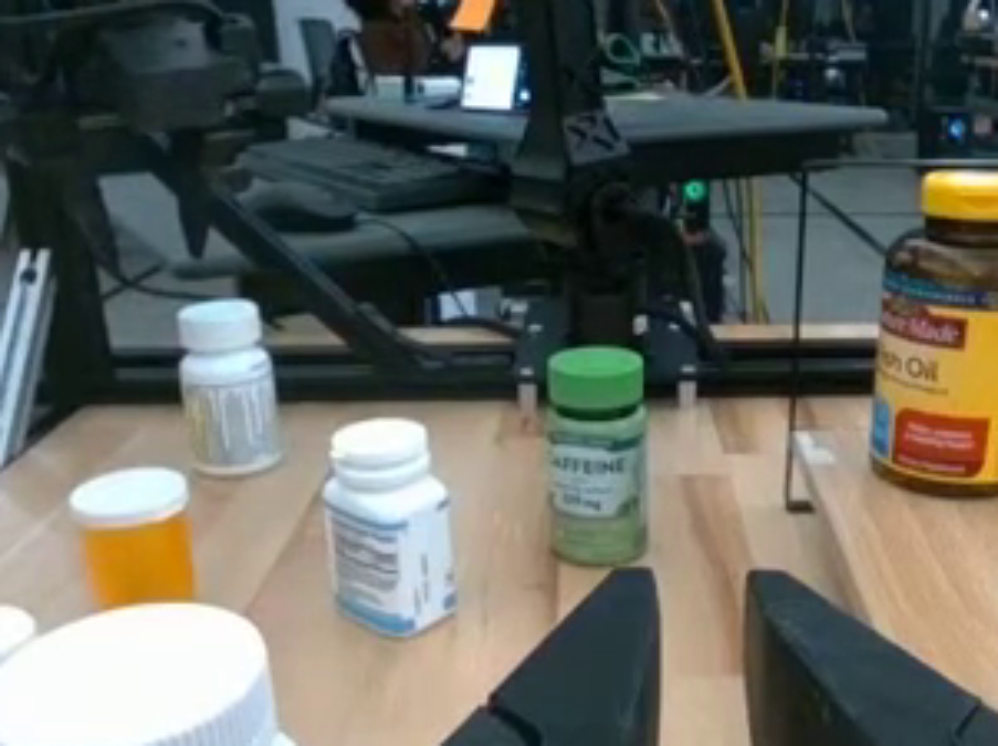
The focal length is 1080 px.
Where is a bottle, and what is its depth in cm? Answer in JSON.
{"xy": [966, 266], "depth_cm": 44.4}
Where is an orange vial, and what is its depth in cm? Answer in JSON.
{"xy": [127, 502], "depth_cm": 43.0}
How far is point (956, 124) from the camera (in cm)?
457.7
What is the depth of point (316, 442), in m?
0.679
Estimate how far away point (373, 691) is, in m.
0.420
